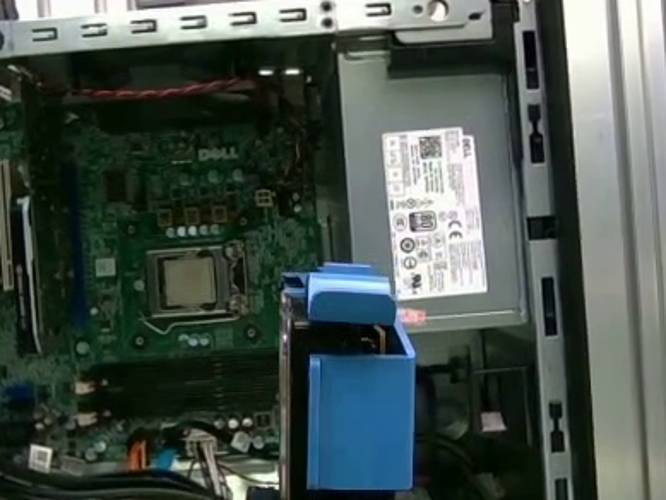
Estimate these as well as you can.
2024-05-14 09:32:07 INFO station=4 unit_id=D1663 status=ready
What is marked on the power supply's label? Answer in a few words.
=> Small black print and symbols
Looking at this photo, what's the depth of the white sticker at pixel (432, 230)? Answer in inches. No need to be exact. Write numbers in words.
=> twelve inches
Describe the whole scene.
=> The inside of an open desktop computer is seen from above, with a green circuit board on the left and a grey metal power supply at the upper right. A bright blue plastic part stands in the foreground, and cables run along the bottom left. The metal case frame runs along the top and right.
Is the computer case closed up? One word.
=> No
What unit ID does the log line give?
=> The unit ID in the log line is D1663.
